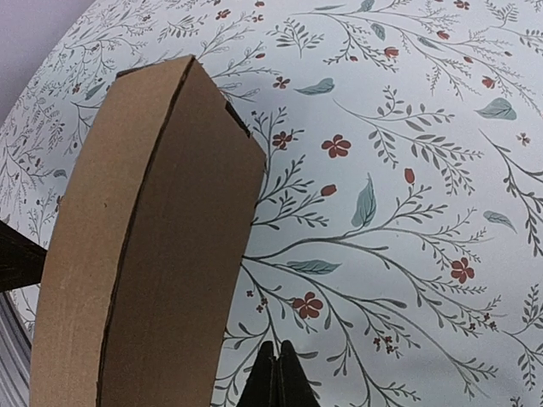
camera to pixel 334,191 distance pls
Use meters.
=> 0.167 m
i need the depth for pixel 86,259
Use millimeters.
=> 87 mm
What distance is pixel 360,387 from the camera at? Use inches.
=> 5.1 in
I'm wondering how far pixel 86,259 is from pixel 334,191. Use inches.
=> 5.2 in
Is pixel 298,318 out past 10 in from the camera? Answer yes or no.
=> No
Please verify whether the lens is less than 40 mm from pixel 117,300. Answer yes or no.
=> No
